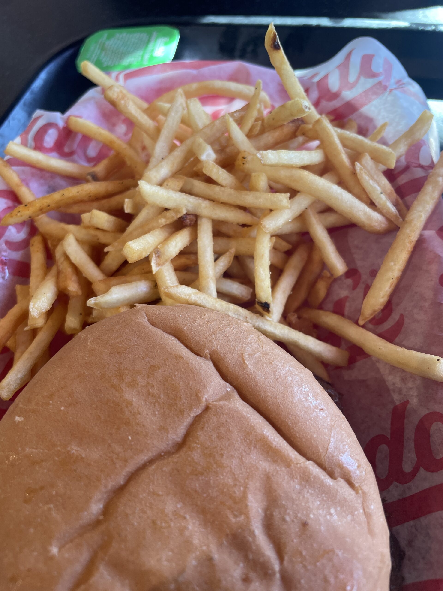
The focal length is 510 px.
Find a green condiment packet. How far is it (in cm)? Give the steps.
Pixel: (129, 47)
Edge pixels: (78, 55), (177, 41)
Apparent size = √((177 − 78)² + (55 − 41)²) = 100 px
True size ≈ 6.6 cm
Distance from the camera = focal length × true size / apparent size = 510 × 6.6 / 100 = 33.7 cm
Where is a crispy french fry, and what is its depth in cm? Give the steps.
Pixel: (260, 324)
Edge pixels: (169, 287), (347, 360)
Apparent size = √((347 − 169)² + (360 − 287)²) = 192 px
True size ≈ 7.9 cm
Distance from the camera = focal length × true size / apparent size = 510 × 7.9 / 192 = 21.0 cm
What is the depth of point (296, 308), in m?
0.245
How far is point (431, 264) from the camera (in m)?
0.222
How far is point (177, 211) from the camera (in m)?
0.212
